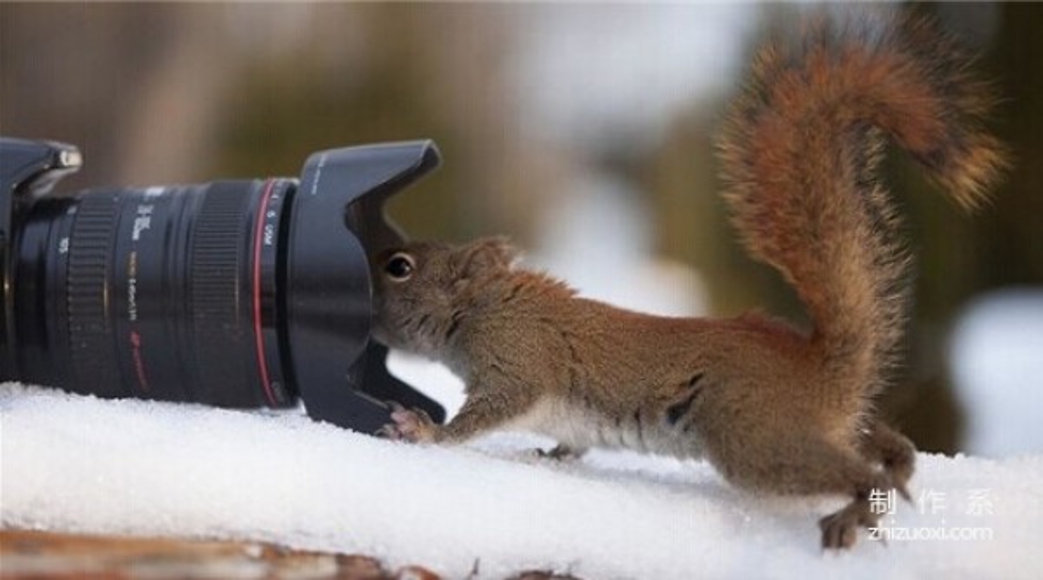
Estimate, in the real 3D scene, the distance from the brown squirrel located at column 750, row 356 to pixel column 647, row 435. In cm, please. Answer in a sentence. The distance separating the brown squirrel located at column 750, row 356 and pixel column 647, row 435 is roughly 5.1 centimeters.
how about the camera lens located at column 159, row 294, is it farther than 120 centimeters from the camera Nope
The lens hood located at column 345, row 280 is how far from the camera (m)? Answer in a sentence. The lens hood located at column 345, row 280 is at a depth of 0.743 meters.
